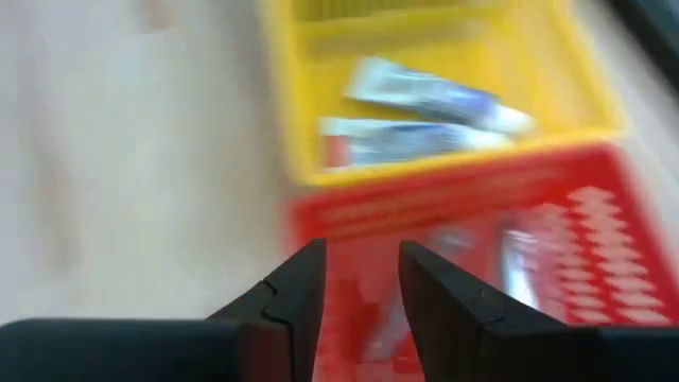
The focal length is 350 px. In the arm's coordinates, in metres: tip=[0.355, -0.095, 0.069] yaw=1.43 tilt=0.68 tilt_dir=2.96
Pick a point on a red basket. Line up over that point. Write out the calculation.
Red basket: pixel (446, 202)
Where the gripper would land: (352, 274)
Error right in the image ≈ 0.044 m
Error up in the image ≈ 0.032 m
Image right, in the arm's axes = (cos(yaw), sin(yaw)) = (cos(1.43), sin(1.43)) = (0.140, 0.990)
Image up, in the arm's axes = (-sin(yaw), cos(yaw)) = (-0.990, 0.140)
Move = error right × image right + error up × image up = 0.044 × (0.140, 0.990) + 0.032 × (-0.990, 0.140) = (-0.026, 0.048) m
New position = tip + move = (0.355, -0.095) + (-0.026, 0.048) = (0.329, -0.047) m
Distance to move = √((-0.026)² + 0.048²) = 0.055 m
Lined up before the move (within 0.02 m)? 0.055 ≥ 0.02, so no
